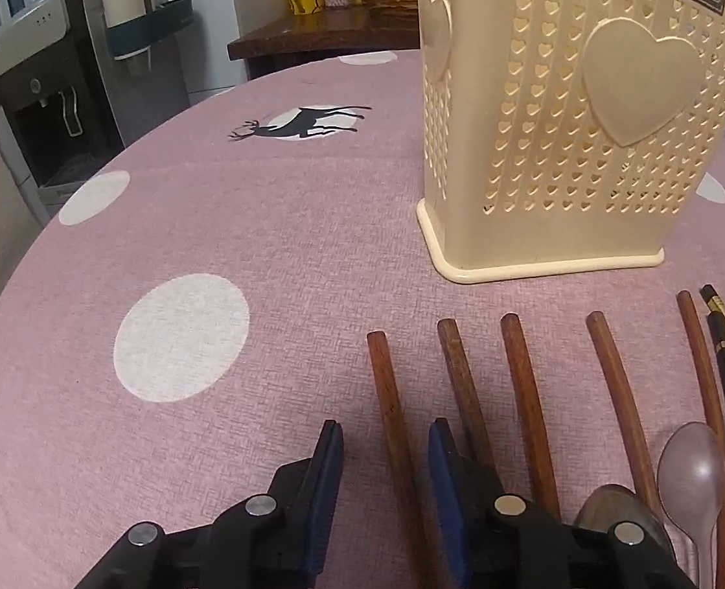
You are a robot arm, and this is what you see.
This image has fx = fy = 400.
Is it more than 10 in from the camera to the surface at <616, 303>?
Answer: no
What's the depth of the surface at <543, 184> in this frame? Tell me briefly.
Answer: Seen from the camera, the surface at <543, 184> lies at a depth of 5.3 in.
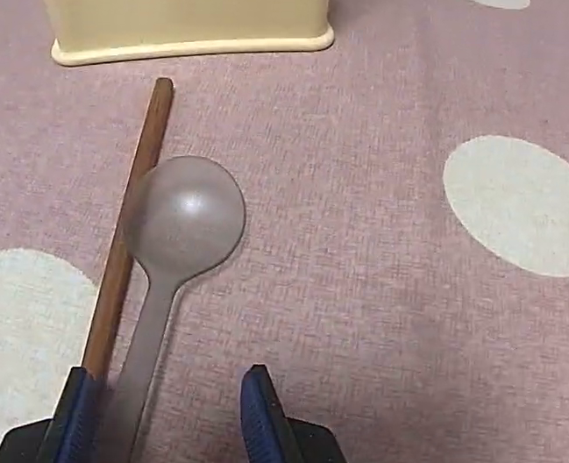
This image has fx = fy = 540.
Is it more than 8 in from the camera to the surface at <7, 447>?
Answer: no
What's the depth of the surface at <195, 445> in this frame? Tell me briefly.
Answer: Seen from the camera, the surface at <195, 445> lies at a depth of 4.8 in.
